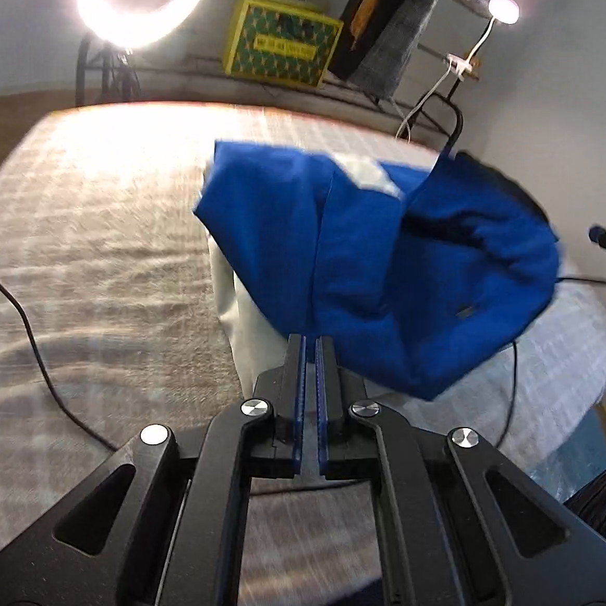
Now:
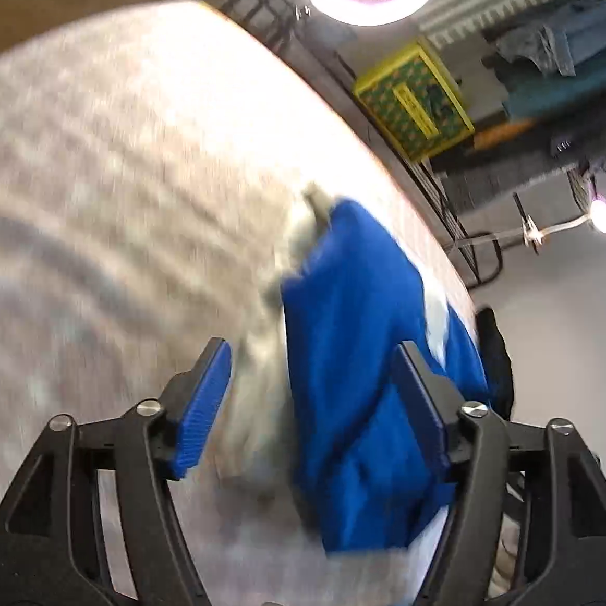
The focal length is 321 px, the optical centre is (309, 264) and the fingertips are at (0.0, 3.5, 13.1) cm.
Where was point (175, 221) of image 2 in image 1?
[122, 272]
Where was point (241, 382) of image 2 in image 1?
[232, 344]
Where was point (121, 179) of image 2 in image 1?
[70, 274]
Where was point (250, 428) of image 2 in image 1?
[249, 368]
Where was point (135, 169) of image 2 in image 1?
[75, 262]
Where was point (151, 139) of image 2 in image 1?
[74, 235]
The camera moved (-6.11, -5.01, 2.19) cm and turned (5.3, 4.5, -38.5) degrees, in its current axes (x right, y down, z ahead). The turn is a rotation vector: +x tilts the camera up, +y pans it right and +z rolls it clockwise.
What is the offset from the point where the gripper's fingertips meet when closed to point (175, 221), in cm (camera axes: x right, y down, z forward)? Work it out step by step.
Match in image 1: (122, 272)
Lens distortion: too large to triangulate
Estimated depth: about 21.4 cm
Right of the camera: about -9.6 cm
Down from the camera: about -3.1 cm
From the fingertips = (right, down, depth) - fingertips = (-9.6, -3.1, 21.4) - (0.0, 3.5, 13.1) = (-9.6, -6.6, 8.3) cm
Between the fingers? no
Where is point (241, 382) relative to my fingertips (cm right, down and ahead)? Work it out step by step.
Match in image 1: (232, 344)
Lens distortion: small
Corrected for the turn = (232, 344) rotated by (-5.3, -4.5, 38.5) degrees = (160, 299)
Shift in y = 299 - 382 = -83 px
Pixels from centre = 299 - 264 = 35 px
Depth = (focal length * move down - pixels from centre * move ahead) / shift = (321 * (-5.01) - 35 * 2.19) / (-83) = (-1608.21 - 76.65) / (-83) = -1684.86 / (-83) = 20.3 cm
Right of the camera: about -4.6 cm
Down from the camera: about 8.0 cm
From the fingertips = (right, down, depth) - fingertips = (-4.6, 8.0, 20.3) - (0.0, 3.5, 13.1) = (-4.6, 4.5, 7.2) cm
Between the fingers? no
